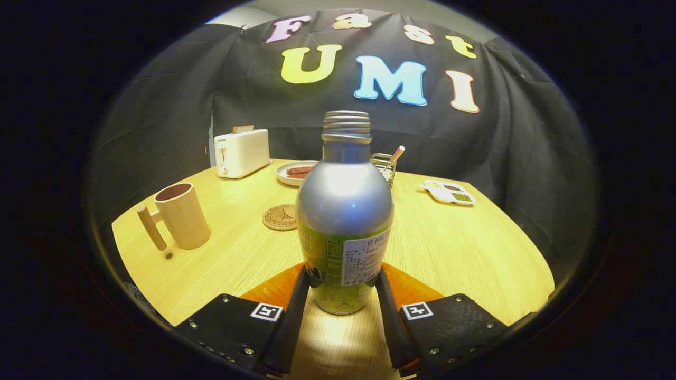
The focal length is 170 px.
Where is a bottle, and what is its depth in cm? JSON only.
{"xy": [344, 199], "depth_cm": 8.2}
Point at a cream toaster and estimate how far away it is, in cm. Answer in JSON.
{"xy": [240, 148], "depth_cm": 47.5}
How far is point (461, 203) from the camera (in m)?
0.380
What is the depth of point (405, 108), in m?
0.606
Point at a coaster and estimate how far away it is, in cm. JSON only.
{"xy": [280, 215], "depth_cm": 31.5}
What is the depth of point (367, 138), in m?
0.086
